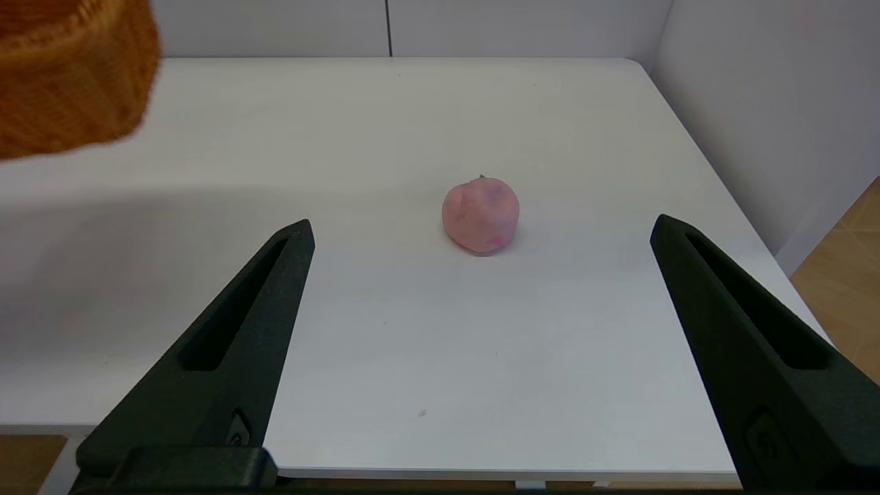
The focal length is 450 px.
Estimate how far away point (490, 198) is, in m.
0.365
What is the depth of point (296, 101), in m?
0.607
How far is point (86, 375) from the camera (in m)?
0.319
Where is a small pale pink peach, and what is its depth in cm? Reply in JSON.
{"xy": [479, 214], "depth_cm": 36.4}
